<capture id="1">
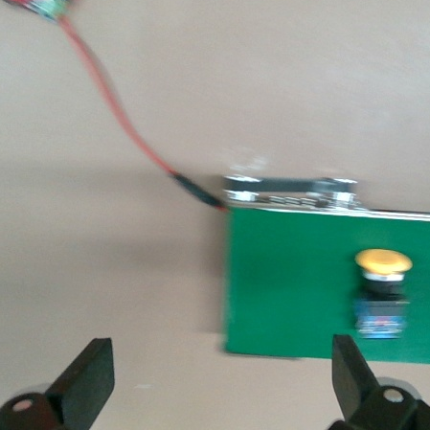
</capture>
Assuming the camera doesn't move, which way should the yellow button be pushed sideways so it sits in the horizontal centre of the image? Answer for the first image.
left
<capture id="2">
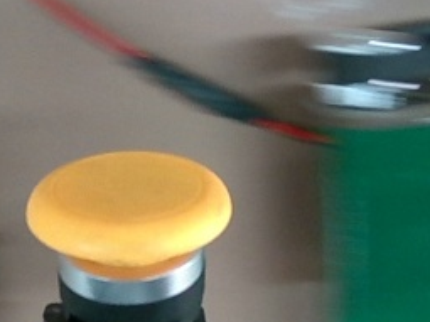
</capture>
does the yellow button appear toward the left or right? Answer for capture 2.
left
